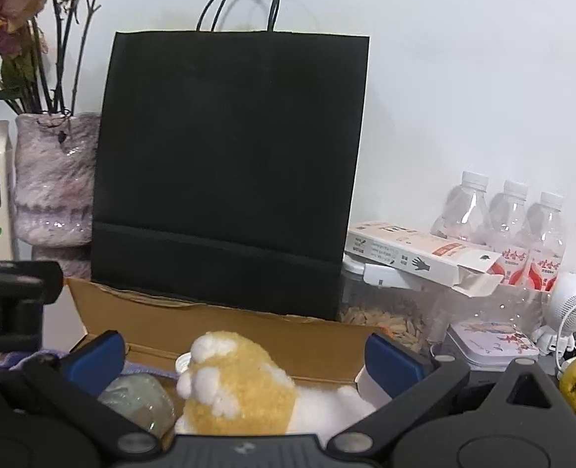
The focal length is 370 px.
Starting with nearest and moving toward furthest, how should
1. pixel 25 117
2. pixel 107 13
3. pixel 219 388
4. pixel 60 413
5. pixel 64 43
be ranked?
pixel 60 413
pixel 219 388
pixel 64 43
pixel 25 117
pixel 107 13

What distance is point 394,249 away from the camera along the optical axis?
32.8 centimetres

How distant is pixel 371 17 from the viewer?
1.246 feet

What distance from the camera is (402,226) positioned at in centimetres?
44.1

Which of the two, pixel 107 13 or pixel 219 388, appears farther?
pixel 107 13

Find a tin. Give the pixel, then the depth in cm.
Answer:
(494, 341), 34.5 cm

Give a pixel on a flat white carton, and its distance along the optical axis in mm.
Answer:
(419,257), 313 mm

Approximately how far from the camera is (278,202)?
323mm

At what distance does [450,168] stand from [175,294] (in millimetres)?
348

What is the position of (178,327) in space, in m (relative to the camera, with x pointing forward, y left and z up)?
(0.340, 0.105, -0.091)

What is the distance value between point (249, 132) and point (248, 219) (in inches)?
3.05

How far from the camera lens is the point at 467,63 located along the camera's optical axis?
38.2 centimetres

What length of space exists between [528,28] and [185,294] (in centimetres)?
54.3

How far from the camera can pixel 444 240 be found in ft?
1.21

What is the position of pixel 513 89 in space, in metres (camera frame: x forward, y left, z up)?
(0.383, -0.294, 0.185)

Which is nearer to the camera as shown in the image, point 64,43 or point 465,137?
point 64,43

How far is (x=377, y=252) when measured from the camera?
339 mm

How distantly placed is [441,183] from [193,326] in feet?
1.08

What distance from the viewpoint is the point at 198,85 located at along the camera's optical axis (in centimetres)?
31.0
